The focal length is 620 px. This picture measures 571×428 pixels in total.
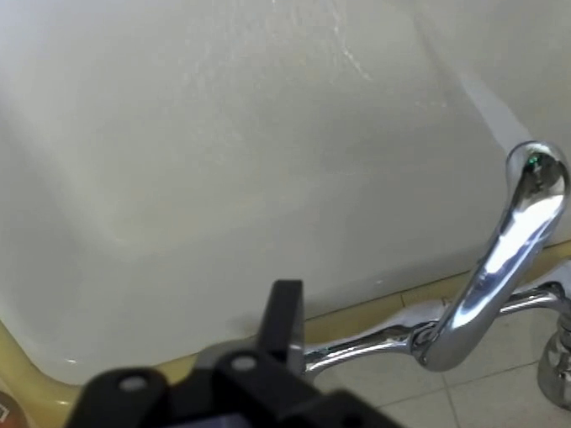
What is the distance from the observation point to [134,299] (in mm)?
653

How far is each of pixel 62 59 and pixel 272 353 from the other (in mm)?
570

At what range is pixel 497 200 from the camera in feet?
1.915

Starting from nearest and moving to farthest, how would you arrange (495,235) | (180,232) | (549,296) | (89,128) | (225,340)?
(495,235)
(549,296)
(225,340)
(89,128)
(180,232)

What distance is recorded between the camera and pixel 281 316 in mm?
136

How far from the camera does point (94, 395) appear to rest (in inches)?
4.22

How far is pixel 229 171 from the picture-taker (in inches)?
26.56

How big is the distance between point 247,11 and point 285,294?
1.661 feet

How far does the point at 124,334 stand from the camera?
2.024 feet

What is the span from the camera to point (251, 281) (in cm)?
61.1

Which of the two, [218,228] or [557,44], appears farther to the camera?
[218,228]

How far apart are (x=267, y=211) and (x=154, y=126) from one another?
0.147m

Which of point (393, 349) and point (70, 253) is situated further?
point (70, 253)

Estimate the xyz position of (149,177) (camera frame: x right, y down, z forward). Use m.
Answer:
(-0.143, -0.039, 0.677)

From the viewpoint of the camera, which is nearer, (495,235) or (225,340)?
(495,235)

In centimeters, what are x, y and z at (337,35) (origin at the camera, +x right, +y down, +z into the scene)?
(5.2, -17.5, 61.2)

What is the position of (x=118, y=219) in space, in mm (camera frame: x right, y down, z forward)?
(-180, 7, 696)

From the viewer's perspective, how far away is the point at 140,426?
9.8cm

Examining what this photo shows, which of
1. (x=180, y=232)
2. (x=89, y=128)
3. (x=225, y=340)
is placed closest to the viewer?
(x=225, y=340)

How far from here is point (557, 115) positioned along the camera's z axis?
0.638m

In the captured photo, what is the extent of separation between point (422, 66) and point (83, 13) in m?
0.328

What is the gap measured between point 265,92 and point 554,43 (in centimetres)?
29.8

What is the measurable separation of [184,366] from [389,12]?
39.2 cm
